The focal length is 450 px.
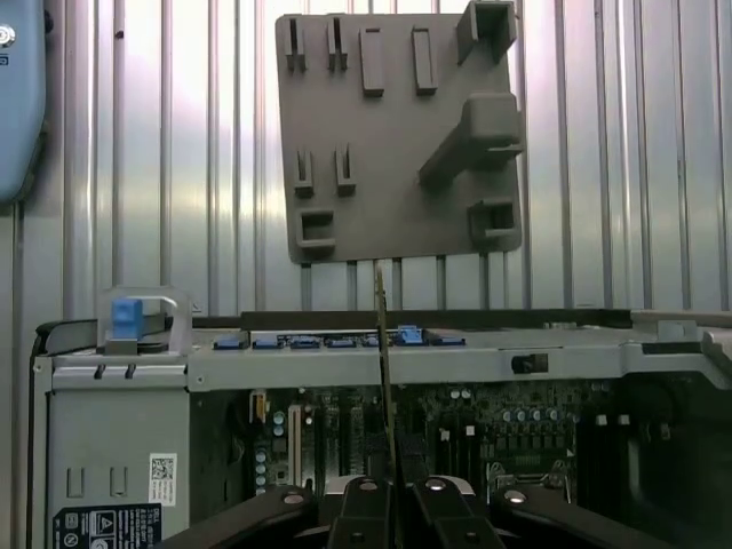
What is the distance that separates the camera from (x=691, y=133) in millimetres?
429

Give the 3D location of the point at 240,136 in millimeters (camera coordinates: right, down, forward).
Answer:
(-109, -125, 392)

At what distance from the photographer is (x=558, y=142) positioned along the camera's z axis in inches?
16.44

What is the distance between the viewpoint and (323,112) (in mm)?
390

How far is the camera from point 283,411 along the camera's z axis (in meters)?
0.364

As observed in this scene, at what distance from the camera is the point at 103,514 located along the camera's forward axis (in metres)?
0.215

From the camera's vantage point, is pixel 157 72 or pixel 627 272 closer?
pixel 157 72

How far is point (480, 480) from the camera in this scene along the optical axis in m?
0.378

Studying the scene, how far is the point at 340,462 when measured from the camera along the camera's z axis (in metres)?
0.368

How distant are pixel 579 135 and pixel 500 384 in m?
0.242

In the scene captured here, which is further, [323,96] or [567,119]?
[567,119]

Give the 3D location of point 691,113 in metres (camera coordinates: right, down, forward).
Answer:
(0.313, -0.160, 0.430)

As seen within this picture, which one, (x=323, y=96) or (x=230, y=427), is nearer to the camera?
(x=230, y=427)

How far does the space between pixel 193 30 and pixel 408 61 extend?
0.624 ft

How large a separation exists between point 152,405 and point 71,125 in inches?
11.38

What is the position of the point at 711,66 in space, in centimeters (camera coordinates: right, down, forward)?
(33.5, -20.6, 43.3)

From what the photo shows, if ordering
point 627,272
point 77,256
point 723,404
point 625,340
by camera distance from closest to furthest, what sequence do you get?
point 625,340
point 723,404
point 77,256
point 627,272

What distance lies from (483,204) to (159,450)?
0.284 m

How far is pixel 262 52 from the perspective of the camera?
0.397m

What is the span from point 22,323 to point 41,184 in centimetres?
11.6

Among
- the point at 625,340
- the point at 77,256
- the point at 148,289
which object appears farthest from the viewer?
the point at 77,256

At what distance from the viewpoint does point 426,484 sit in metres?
0.118

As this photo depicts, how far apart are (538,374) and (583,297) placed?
0.214 meters
